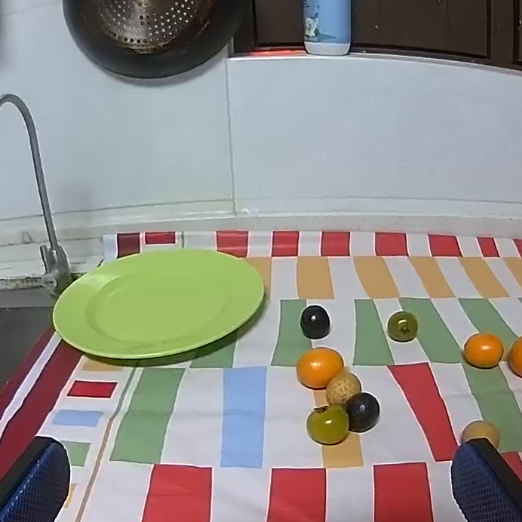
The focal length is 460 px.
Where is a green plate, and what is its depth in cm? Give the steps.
Position in the image: (161, 305)
Edges: (54, 329), (262, 279)
Apparent size = sqrt((262 - 54)**2 + (329 - 279)**2) = 214 px
Actual size ~ 21.8 cm
Distance from the camera = focal length * actual size / apparent size = 460 * 21.8 / 214 = 46.9 cm
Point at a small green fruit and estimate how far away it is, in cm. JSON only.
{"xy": [403, 326], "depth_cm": 40.3}
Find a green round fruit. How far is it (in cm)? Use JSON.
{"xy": [328, 424], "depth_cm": 30.1}
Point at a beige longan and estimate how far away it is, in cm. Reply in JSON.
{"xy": [343, 386], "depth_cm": 33.3}
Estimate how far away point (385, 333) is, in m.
0.425
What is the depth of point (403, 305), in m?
0.469
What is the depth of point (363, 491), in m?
0.273
